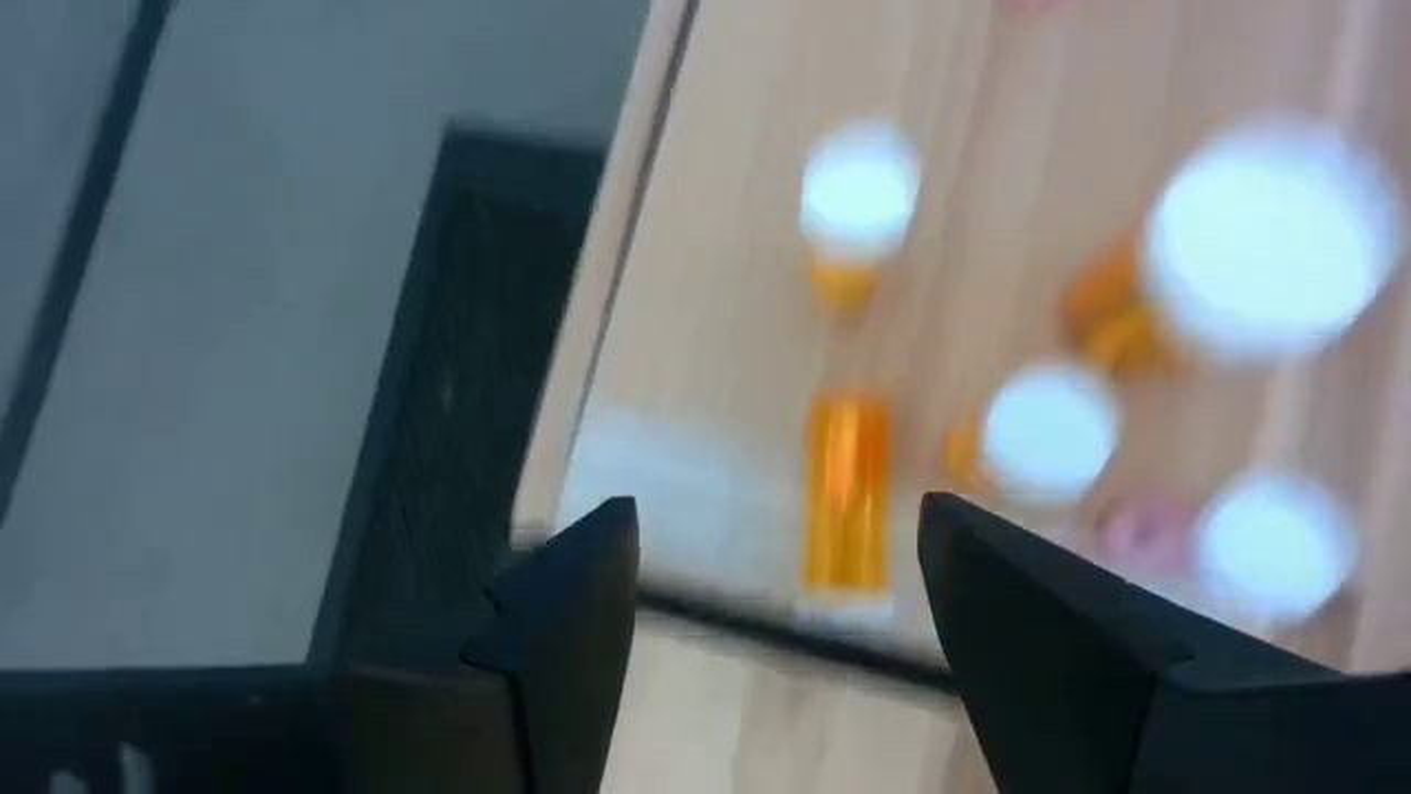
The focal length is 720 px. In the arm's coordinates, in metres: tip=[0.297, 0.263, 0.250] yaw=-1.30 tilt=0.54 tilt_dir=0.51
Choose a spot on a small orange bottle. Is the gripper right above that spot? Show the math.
Small orange bottle: pixel (849, 422)
Spot straight below the gripper: (799, 528)
Offset right in the image: about 0.016 m
Offset up in the image: about 0.030 m
Image right, in the arm's axes = (cos(yaw), sin(yaw)) = (cos(-1.30), sin(-1.30)) = (0.267, -0.964)
Image up, in the arm's axes = (-sin(yaw), cos(yaw)) = (0.964, 0.267)
Move = offset right * image right + offset up * image up = 0.016 * (0.267, -0.964) + 0.030 * (0.964, 0.267) = (0.033, -0.007) m
Target = tip + move = (0.297, 0.263) + (0.033, -0.007) = (0.330, 0.256) m
Length of the move = sqrt(0.033^2 + (-0.007)^2) = 0.034 m
Lined up (within 0.02 m)? 0.034 >= 0.02, so no
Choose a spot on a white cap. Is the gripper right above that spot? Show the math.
White cap: pixel (1275, 217)
Spot straight below the gripper: (799, 528)
Offset right in the image: about 0.105 m
Offset up in the image: about 0.063 m
Image right, in the arm's axes = (cos(yaw), sin(yaw)) = (cos(-1.30), sin(-1.30)) = (0.267, -0.964)
Image up, in the arm's axes = (-sin(yaw), cos(yaw)) = (0.964, 0.267)
Move = offset right * image right + offset up * image up = 0.105 * (0.267, -0.964) + 0.063 * (0.964, 0.267) = (0.089, -0.084) m
Target = tip + move = (0.297, 0.263) + (0.089, -0.084) = (0.386, 0.179) m
Length of the move = sqrt(0.089^2 + (-0.084)^2) = 0.122 m
Lined up (within 0.02 m)? 0.122 >= 0.02, so no
